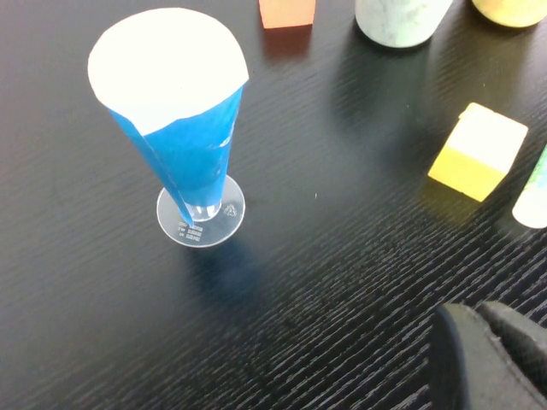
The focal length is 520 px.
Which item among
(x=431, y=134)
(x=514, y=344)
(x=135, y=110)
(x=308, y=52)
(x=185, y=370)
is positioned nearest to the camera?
(x=514, y=344)

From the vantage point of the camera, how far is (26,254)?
11.67 inches

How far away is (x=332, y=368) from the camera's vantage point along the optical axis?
27.1 centimetres

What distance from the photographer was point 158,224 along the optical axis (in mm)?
308

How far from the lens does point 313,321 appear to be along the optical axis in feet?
0.928

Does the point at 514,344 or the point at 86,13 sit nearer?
the point at 514,344

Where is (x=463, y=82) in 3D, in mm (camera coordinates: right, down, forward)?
(132, -90, 367)

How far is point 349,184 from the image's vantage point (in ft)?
1.066

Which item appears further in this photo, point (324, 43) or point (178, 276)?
point (324, 43)

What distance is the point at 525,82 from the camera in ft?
1.210

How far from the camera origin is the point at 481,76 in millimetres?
370

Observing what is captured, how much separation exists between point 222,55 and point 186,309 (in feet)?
0.474

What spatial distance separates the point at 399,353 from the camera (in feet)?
0.905

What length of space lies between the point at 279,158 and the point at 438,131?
108mm

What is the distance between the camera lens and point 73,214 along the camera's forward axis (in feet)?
1.014

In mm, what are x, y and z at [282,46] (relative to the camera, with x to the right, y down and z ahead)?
(5, -119, 379)

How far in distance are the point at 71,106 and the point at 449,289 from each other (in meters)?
0.265

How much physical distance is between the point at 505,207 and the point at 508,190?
0.54 inches

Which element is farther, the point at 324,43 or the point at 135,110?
the point at 324,43

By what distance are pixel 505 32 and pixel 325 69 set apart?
142 mm

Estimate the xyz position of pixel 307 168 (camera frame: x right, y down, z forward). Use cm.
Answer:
(2.0, -2.6, 33.0)

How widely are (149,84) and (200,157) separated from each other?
0.042m

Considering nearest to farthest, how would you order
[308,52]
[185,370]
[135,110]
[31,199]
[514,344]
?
[514,344]
[135,110]
[185,370]
[31,199]
[308,52]
